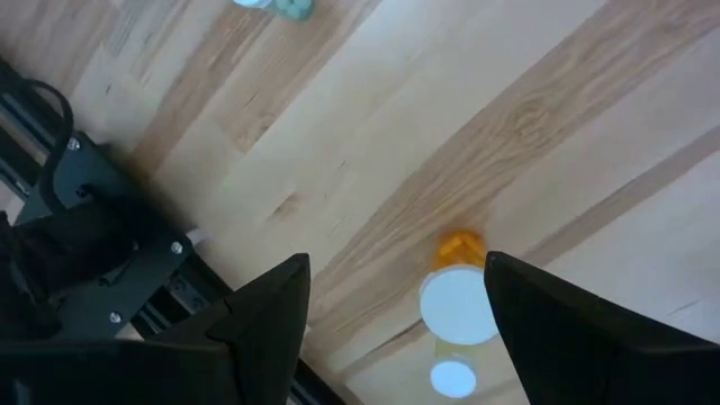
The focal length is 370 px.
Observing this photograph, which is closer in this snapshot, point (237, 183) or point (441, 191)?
point (441, 191)

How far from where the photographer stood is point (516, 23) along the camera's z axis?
202 mm

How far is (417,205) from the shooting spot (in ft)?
0.811

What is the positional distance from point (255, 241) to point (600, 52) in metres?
0.257

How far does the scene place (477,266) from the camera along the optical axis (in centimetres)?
19.6

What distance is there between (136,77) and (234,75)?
0.264 feet

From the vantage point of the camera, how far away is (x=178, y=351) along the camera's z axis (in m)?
0.045

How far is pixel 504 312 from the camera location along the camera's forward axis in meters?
0.094

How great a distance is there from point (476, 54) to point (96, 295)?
33.5 centimetres

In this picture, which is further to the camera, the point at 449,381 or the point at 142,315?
the point at 142,315

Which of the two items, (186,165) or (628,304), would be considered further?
(186,165)

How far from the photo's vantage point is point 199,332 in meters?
0.061

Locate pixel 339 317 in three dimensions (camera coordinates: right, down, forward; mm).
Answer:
(-19, 89, 290)

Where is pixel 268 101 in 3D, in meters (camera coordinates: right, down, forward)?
(-0.065, -0.071, 0.249)

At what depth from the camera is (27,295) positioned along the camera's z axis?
19.8cm

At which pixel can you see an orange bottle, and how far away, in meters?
(458, 295), 0.188 meters

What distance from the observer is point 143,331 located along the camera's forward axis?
32.0 cm

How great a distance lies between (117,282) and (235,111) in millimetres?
170
